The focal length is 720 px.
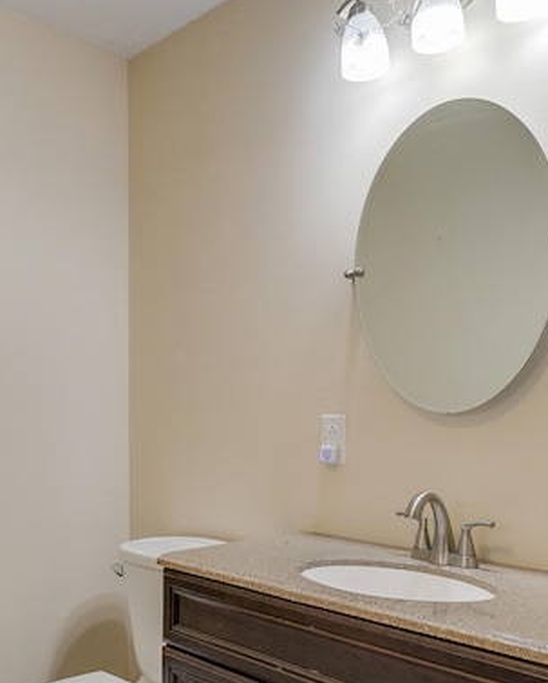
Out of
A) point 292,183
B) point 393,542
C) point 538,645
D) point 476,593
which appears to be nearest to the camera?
point 538,645

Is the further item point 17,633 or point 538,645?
point 17,633

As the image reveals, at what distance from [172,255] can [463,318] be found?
1.06 metres

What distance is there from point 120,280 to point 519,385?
1448mm

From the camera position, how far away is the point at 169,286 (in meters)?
2.35

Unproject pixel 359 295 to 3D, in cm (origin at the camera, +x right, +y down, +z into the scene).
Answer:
(20, -10, 181)

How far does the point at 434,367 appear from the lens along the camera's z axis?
1651mm

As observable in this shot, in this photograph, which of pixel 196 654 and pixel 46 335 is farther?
pixel 46 335

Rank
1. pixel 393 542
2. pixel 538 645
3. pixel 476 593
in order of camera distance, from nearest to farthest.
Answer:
1. pixel 538 645
2. pixel 476 593
3. pixel 393 542

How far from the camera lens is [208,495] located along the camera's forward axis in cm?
214

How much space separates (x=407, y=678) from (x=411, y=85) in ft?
4.28

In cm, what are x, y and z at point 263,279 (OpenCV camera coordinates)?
(-4, -16, 205)

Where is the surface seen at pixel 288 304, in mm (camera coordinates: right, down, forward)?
(34, -90, 1982)

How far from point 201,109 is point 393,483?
4.27 ft

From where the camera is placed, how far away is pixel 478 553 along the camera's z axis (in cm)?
153

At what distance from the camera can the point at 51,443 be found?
2236 millimetres

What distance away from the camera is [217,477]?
213 centimetres

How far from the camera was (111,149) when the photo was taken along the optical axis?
250 centimetres

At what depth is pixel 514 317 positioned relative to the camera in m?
1.53

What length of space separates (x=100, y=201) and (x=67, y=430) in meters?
0.78

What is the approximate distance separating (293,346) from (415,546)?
646 millimetres

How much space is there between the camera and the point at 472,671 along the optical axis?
1023mm

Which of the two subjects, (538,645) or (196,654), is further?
(196,654)
